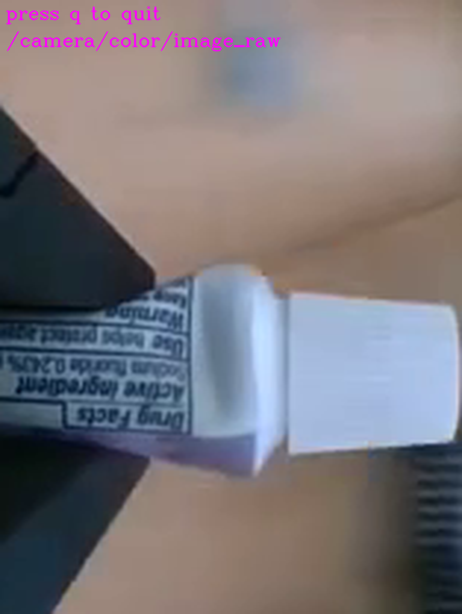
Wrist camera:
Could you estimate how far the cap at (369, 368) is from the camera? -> around 0.099 metres
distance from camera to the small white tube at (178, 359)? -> around 0.092 metres
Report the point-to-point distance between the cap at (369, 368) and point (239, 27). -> around 0.289 metres
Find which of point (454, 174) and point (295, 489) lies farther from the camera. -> point (454, 174)
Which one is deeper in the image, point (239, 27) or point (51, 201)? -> point (239, 27)
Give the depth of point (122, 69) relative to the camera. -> around 0.319 metres
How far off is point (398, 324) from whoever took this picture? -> around 0.101 metres
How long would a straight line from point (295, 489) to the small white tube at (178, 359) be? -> around 0.278 metres
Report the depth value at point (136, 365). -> around 0.092 metres
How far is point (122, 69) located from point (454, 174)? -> around 0.210 metres
